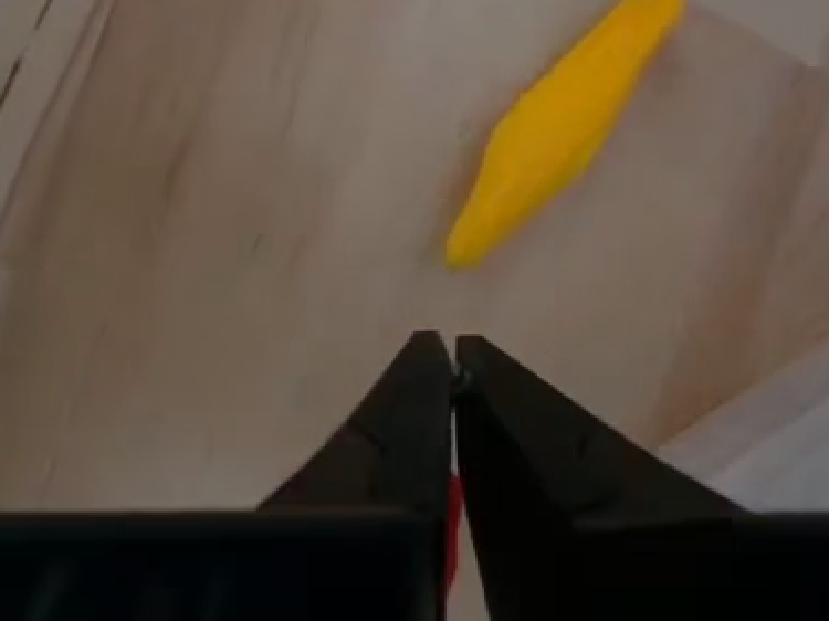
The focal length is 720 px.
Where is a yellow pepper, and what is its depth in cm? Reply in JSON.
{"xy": [562, 120], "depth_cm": 12.6}
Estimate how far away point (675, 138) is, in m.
0.14
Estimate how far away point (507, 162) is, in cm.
12.5
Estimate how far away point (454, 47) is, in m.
0.13
